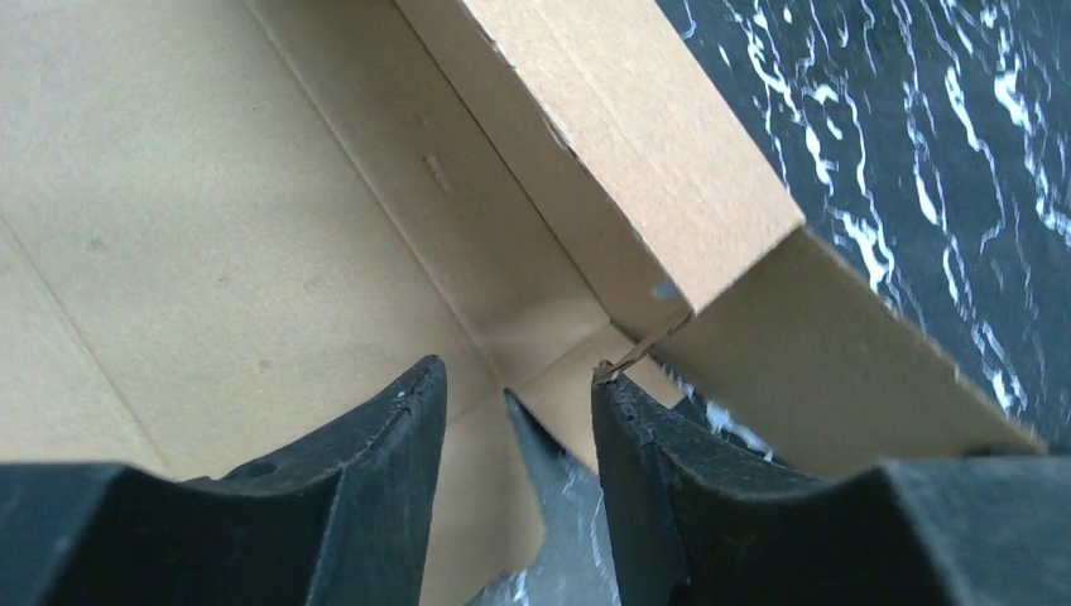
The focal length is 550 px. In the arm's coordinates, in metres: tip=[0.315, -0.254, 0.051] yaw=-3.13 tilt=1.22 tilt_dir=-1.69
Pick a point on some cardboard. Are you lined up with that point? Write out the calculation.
Cardboard: pixel (332, 188)
Where the gripper would land if lowered vertically: (484, 392)
Gap right in the picture ≈ -0.054 m
Gap up in the picture ≈ 0.064 m
Picture right, in the arm's axes = (cos(yaw), sin(yaw)) = (cos(-3.13), sin(-3.13)) = (-1.000, -0.012)
Picture up, in the arm's axes = (-sin(yaw), cos(yaw)) = (0.012, -1.000)
Move = gap right × picture right + gap up × picture up = -0.054 × (-1.000, -0.012) + 0.064 × (0.012, -1.000) = (0.055, -0.063) m
Target = tip + move = (0.315, -0.254) + (0.055, -0.063) = (0.370, -0.317) m
Length of the move = √(0.055² + (-0.063)²) = 0.084 m
Lined up (within 0.02 m)? 0.084 ≥ 0.02, so no
